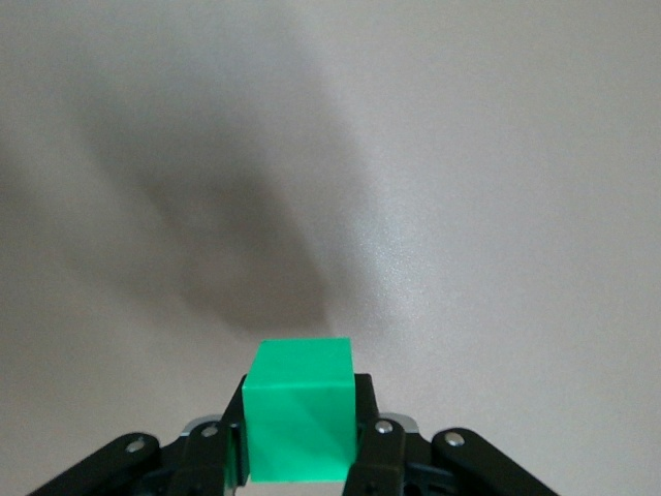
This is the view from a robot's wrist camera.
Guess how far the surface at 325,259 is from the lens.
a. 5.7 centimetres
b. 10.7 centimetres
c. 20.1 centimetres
c

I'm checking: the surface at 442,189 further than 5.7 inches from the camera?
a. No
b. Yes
b

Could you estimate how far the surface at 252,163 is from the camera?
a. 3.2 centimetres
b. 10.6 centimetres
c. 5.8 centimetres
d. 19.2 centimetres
d

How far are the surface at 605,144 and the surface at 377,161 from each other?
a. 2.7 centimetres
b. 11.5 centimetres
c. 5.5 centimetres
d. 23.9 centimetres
b

